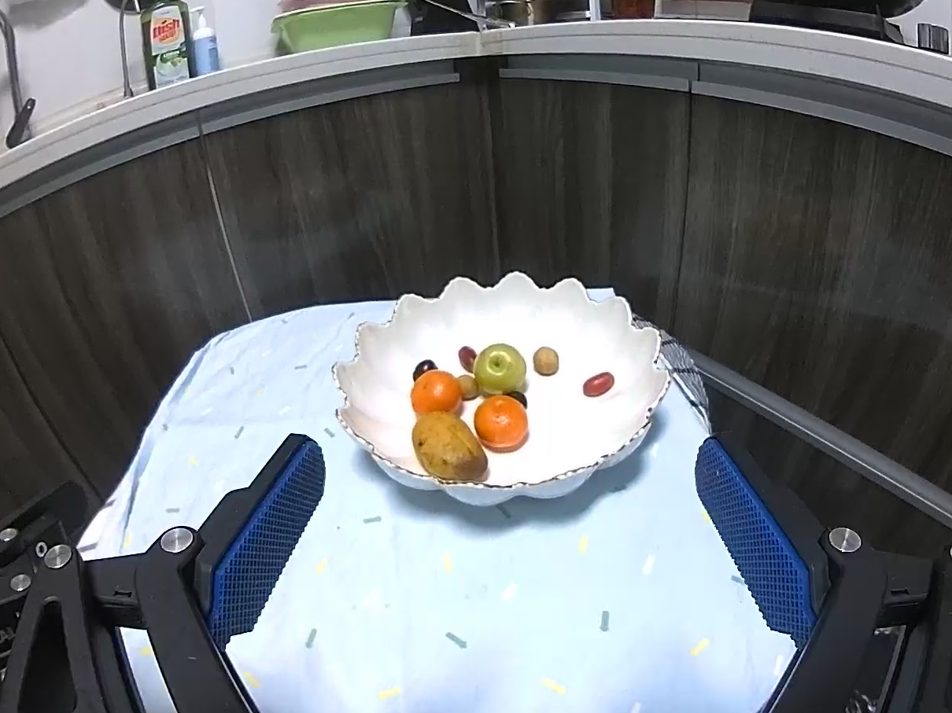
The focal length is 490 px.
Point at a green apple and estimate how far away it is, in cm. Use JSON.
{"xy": [499, 369], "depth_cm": 43.0}
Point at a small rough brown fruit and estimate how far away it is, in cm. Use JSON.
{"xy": [452, 454], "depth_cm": 35.0}
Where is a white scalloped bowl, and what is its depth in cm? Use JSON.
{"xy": [578, 433], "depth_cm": 40.3}
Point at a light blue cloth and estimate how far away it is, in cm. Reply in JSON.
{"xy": [429, 636], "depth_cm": 25.4}
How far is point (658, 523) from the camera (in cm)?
31.9
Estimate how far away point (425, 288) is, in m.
0.824
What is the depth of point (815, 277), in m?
0.408
